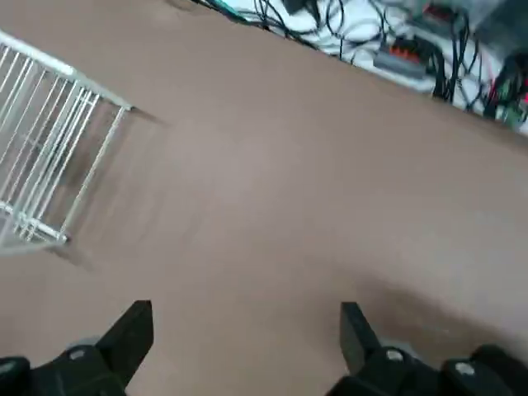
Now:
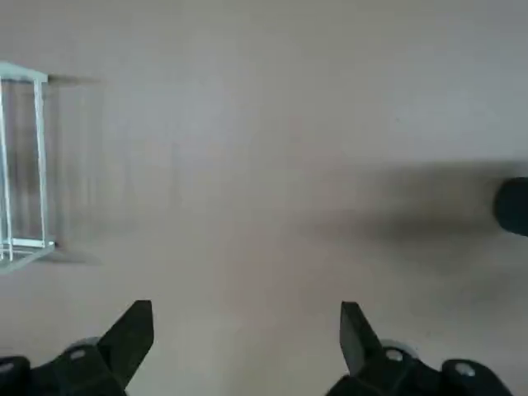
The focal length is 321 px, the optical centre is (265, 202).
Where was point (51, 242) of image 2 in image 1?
[64, 237]
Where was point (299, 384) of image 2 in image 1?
out of view
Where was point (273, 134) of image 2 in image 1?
[291, 225]
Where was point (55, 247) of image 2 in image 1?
[66, 242]
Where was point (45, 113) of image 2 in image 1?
[115, 132]
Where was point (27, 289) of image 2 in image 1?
[21, 268]
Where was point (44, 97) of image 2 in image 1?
[121, 120]
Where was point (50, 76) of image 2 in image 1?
[134, 107]
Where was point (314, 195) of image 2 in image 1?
[305, 290]
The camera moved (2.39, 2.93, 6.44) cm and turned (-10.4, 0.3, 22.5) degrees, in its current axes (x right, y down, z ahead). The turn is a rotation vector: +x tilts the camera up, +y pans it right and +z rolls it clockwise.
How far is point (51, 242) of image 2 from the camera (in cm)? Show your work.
In image 1: (64, 237)
Lens distortion: small
With the camera's turn undone = (64, 237) rotated by (10.4, -0.3, -22.5) degrees = (84, 253)
Shift in x = 84 − 51 = 33 px
Pixels from centre = 84 − 265 = -181 px
Depth = (focal length × move right − pixels from centre × move ahead) / shift = (321 × 2.39 − (-181) × 6.44) / 33 = (767.19 − (-1165.64)) / 33 = 1932.83 / 33 = 58.6 cm
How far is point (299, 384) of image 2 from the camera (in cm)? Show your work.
In image 1: out of view, so can't triangulate
Estimated depth ≈ 62.3 cm
